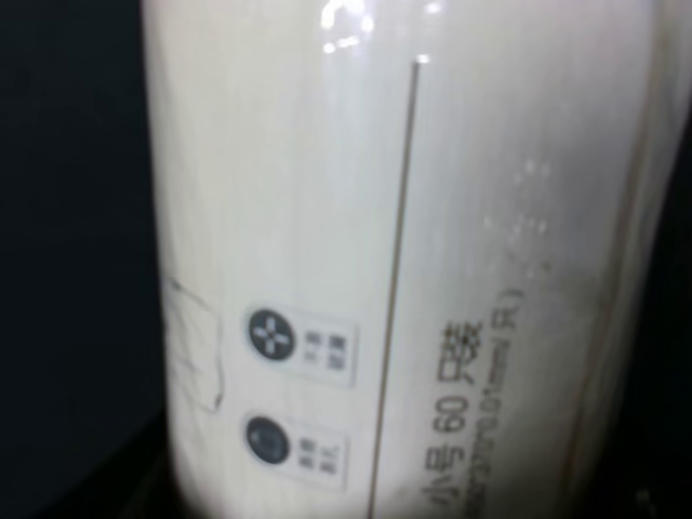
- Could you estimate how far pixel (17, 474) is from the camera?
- Approximately 19.6 centimeters.
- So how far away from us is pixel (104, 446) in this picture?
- 19.4 centimeters.
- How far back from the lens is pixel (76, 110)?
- Roughly 17.2 centimeters from the viewpoint.
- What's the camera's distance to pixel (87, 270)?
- 18.2 centimeters.
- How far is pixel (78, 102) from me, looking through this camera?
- It's about 17.2 centimeters away.
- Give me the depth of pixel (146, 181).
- I'd estimate 17.6 centimeters.
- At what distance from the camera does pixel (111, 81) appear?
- Maybe 17.0 centimeters.
